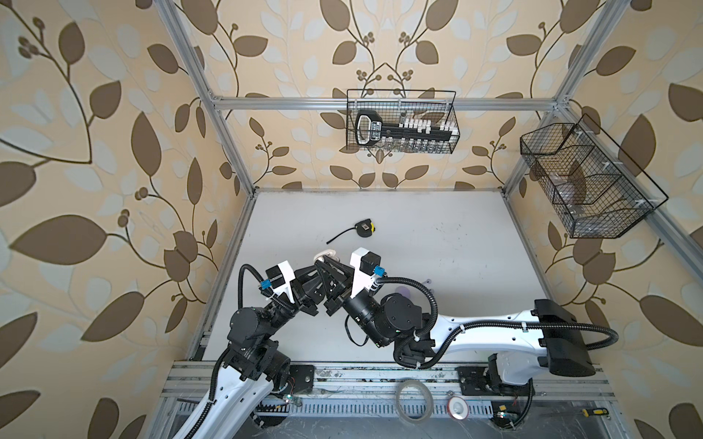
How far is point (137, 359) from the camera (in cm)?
65.4
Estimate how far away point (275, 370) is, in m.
0.645
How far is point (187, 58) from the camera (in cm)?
81.1
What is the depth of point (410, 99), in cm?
92.5
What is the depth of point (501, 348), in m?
0.438
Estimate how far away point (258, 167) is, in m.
1.166
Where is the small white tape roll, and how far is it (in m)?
(456, 406), 0.707 m
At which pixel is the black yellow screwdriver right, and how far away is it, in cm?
(586, 412), 69.4 cm
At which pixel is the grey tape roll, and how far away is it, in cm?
(431, 405), 67.8 cm
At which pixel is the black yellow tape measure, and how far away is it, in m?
(365, 228), 1.051 m
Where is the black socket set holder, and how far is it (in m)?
(412, 135), 0.844 m
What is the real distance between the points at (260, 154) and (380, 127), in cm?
54.7
